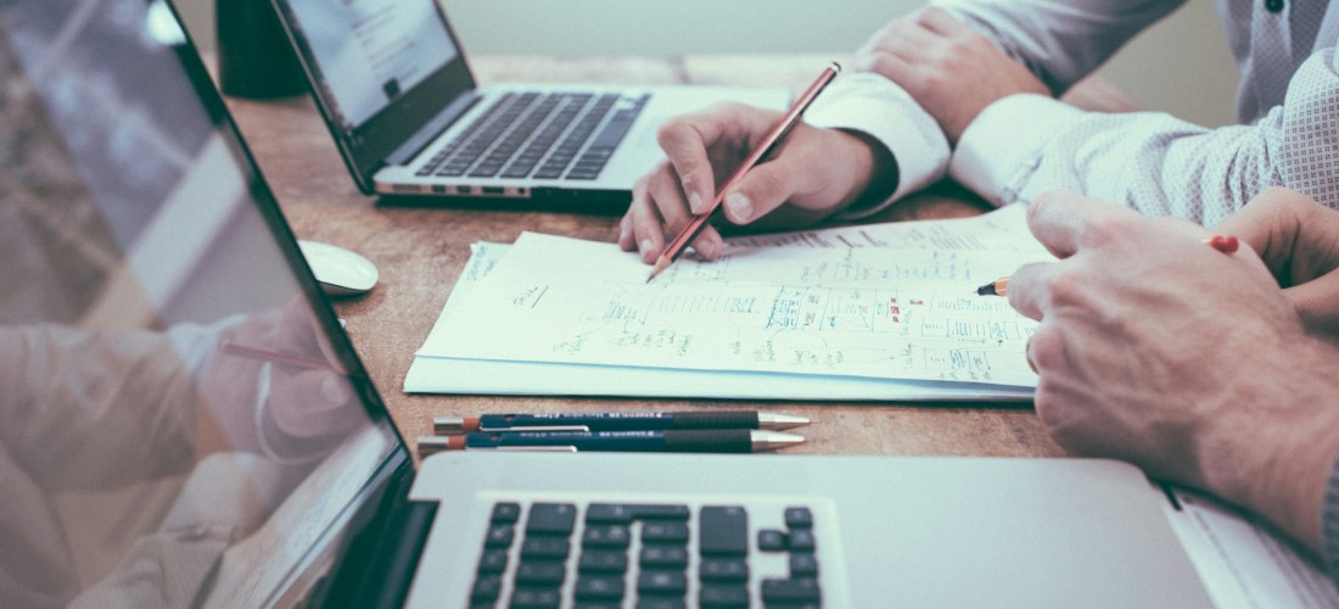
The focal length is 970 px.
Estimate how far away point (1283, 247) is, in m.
0.388
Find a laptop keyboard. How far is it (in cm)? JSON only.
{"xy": [538, 138], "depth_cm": 63.5}
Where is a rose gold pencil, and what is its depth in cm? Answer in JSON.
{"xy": [744, 169], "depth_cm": 49.6}
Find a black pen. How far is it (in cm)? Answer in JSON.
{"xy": [617, 441], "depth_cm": 35.5}
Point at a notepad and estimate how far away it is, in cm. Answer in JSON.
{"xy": [741, 319], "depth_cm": 43.0}
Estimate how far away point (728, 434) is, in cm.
35.7
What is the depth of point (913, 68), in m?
0.640
